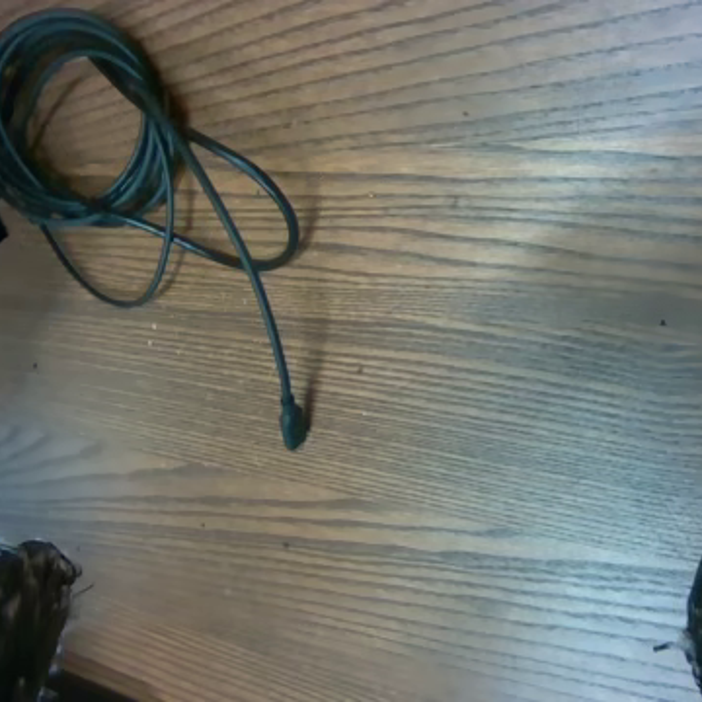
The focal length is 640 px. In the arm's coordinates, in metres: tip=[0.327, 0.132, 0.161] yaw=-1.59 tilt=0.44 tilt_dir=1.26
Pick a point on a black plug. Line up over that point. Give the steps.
Black plug: pixel (295, 422)
Spot straight below the gripper: (569, 317)
Offset right in the picture ≈ -0.126 m
Offset up in the picture ≈ -0.066 m
Picture right, in the arm's axes = (cos(yaw), sin(yaw)) = (cos(-1.59), sin(-1.59)) = (-0.019, -1.000)
Picture up, in the arm's axes = (-sin(yaw), cos(yaw)) = (1.000, -0.019)
Move = offset right × picture right + offset up × picture up = -0.126 × (-0.019, -1.000) + (-0.066) × (1.000, -0.019) = (-0.064, 0.127) m
New position = tip + move = (0.327, 0.132) + (-0.064, 0.127) = (0.263, 0.259) m
Length of the move = √((-0.064)² + 0.127²) = 0.142 m
Lined up already (within 0.02 m)? 0.142 ≥ 0.02, so no
